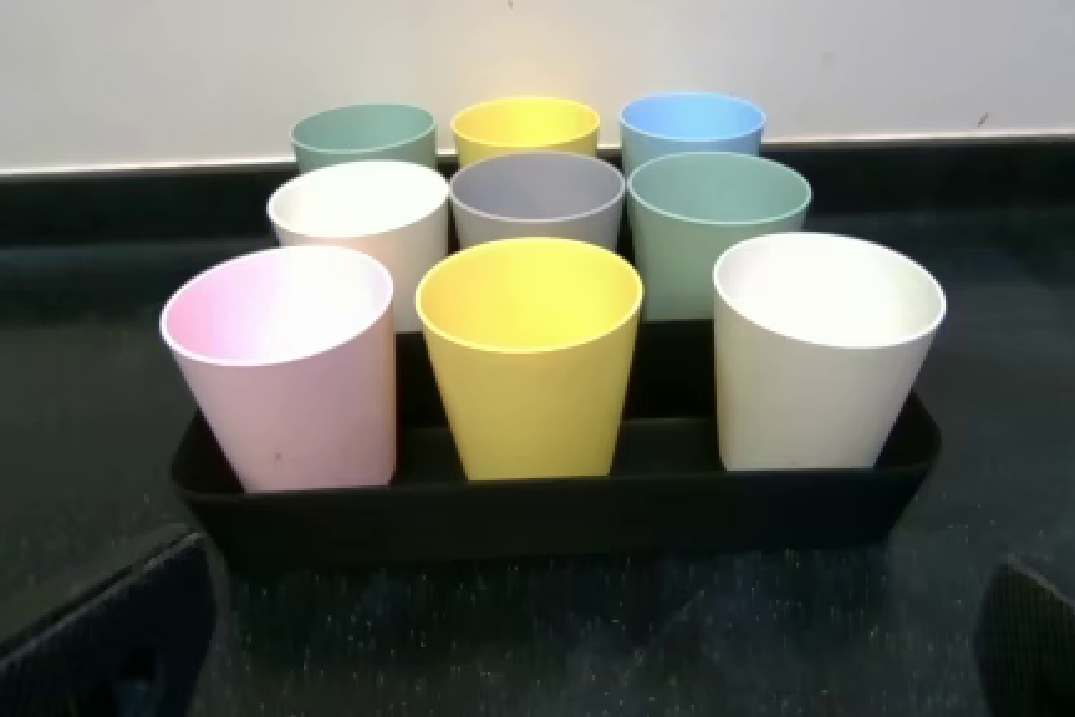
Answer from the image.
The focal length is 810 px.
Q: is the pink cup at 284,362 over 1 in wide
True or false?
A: True
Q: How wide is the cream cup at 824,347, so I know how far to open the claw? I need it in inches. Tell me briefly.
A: Close to 2.6 in.
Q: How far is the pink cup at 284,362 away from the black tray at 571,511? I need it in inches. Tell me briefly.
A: Looks like 4.2 in.
